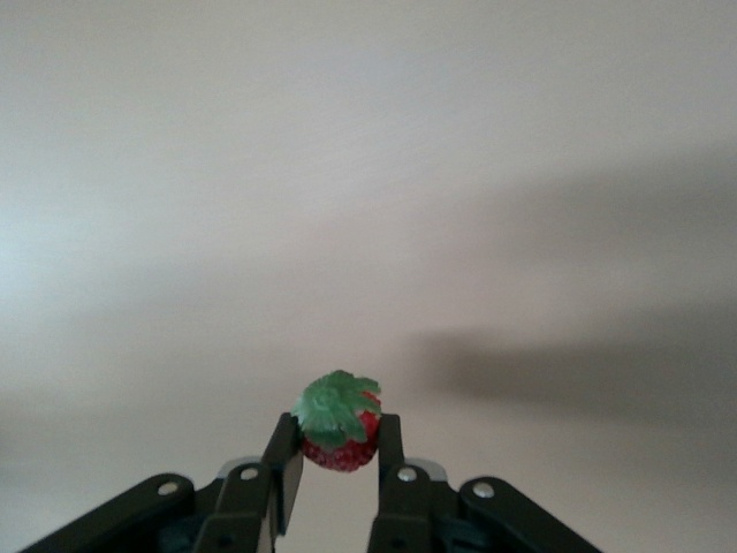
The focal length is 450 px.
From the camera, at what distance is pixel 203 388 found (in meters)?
0.280

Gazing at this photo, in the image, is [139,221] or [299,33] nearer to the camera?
[299,33]

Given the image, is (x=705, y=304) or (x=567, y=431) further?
(x=567, y=431)

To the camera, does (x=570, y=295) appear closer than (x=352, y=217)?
Yes

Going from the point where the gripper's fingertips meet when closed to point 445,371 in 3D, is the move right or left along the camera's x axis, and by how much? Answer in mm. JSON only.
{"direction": "right", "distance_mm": 48}

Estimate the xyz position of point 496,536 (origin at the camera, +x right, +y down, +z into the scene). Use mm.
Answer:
(28, 57, 97)

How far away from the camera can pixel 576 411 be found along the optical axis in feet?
0.679

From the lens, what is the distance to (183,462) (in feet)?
0.994

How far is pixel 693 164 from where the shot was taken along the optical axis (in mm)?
169

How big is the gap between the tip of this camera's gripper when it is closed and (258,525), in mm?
74

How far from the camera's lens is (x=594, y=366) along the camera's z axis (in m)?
0.200

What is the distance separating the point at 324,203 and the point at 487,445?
14.8 centimetres

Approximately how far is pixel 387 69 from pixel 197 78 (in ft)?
0.337

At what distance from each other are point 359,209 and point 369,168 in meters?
0.020

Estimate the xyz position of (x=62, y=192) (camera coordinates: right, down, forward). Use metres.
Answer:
(-0.195, -0.054, 0.279)

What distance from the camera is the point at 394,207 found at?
21.2cm

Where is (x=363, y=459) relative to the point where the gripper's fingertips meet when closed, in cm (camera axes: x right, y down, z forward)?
(0.8, -0.1, -2.0)

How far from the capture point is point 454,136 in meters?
0.195

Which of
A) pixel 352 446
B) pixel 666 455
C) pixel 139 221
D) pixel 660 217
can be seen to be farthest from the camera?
pixel 139 221

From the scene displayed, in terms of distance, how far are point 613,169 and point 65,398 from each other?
382mm

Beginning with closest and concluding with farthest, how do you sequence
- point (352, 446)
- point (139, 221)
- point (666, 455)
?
1. point (352, 446)
2. point (666, 455)
3. point (139, 221)

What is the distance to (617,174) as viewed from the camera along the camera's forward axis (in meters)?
0.178

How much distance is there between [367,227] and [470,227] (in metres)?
0.049

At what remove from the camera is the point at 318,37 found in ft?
0.669

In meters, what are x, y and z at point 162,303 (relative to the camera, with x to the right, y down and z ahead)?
(-0.129, 0.016, 0.274)

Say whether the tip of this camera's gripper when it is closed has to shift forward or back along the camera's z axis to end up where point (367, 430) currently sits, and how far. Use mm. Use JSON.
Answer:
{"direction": "back", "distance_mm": 21}
